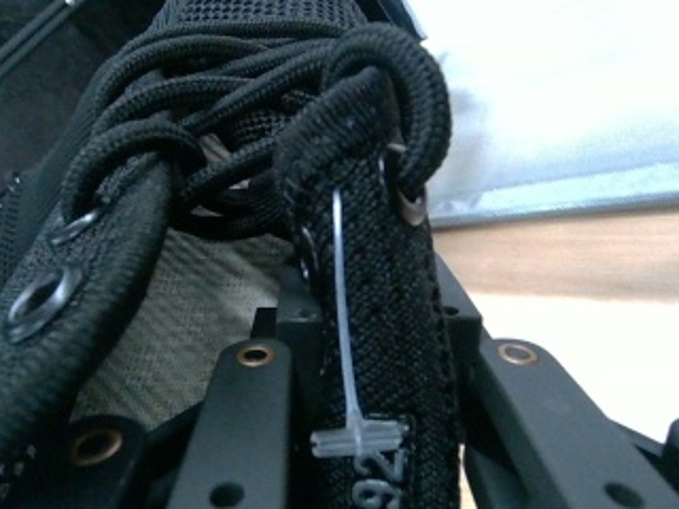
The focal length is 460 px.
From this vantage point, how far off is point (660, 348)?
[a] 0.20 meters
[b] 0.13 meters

a

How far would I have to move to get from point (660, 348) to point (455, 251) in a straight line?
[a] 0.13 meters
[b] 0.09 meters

a

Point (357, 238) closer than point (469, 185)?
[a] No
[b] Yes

b

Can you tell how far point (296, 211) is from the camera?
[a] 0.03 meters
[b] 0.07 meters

b

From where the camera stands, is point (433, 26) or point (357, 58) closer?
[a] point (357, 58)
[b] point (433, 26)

a

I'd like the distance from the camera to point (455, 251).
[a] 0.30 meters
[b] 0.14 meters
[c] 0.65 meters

a

